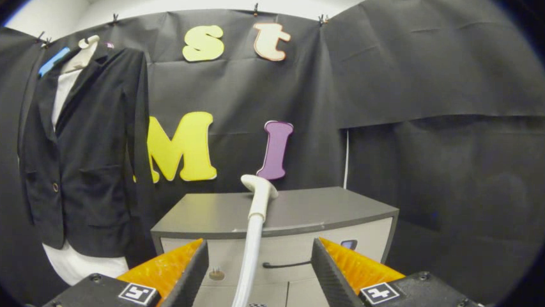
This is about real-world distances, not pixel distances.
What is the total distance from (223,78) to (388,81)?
690mm

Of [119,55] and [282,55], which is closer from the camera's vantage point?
[119,55]

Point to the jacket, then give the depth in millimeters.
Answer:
(87, 152), 322 millimeters

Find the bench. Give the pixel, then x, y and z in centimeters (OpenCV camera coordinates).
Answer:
(309, 210), at (8.9, 15.3, 46.7)

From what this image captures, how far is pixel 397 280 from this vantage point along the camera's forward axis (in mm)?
65

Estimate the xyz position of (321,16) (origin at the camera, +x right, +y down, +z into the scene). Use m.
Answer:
(0.306, -0.950, 0.938)

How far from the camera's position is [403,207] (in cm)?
63.8

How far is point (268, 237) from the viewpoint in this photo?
1.148 feet

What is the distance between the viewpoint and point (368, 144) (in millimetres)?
833

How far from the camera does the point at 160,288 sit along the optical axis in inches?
2.60

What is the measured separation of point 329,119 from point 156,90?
0.81 meters

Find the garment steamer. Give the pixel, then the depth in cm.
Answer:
(257, 190), 46.1 cm

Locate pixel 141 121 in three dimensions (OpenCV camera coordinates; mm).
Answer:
(-312, -93, 416)

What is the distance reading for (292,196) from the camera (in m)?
0.61

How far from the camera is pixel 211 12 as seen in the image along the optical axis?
0.81 metres

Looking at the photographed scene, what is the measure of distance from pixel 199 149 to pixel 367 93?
741 mm

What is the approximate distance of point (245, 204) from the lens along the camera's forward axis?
0.52 metres

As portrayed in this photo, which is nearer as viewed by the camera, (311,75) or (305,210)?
(305,210)

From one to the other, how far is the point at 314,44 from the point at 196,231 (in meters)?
1.11

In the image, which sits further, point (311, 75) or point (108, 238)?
point (311, 75)
